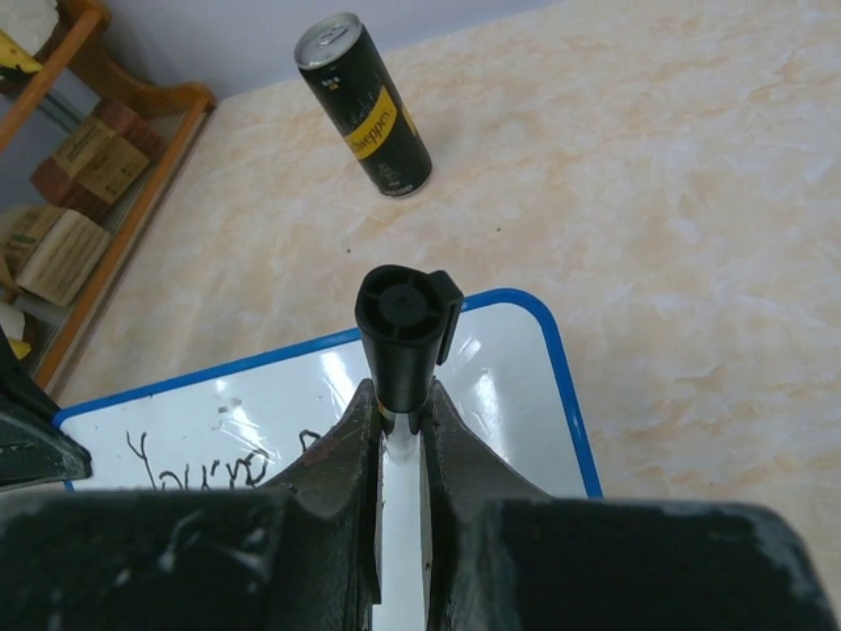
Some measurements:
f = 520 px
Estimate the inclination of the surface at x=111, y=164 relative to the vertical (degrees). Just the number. 4
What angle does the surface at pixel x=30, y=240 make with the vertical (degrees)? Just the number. 84
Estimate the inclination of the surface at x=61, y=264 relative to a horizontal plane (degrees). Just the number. 80
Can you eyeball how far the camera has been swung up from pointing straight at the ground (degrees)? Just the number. 37
